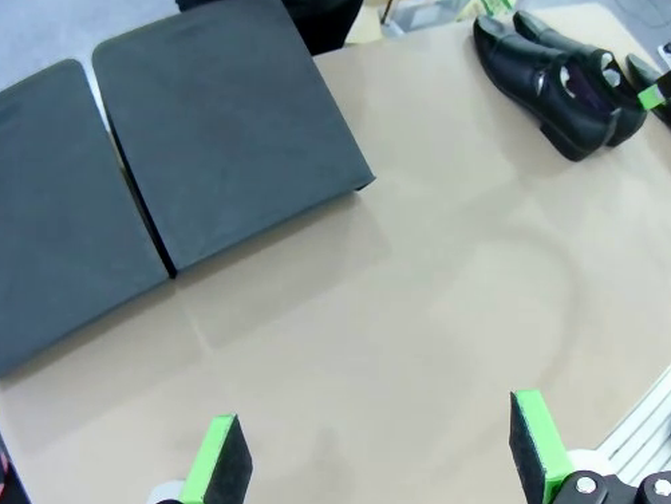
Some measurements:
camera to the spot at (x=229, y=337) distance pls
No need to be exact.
~46 cm.

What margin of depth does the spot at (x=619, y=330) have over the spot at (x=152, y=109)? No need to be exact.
~10 cm.

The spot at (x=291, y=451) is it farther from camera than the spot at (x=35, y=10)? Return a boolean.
False

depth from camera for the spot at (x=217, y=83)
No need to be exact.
~45 cm.

